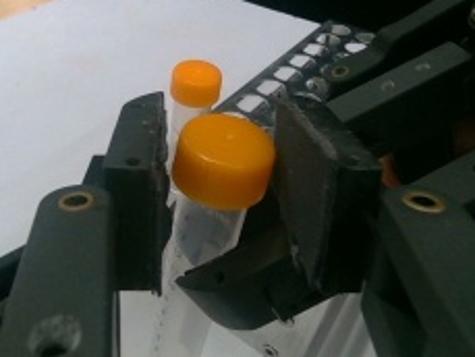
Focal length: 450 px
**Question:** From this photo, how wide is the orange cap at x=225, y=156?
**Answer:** 2.1 cm.

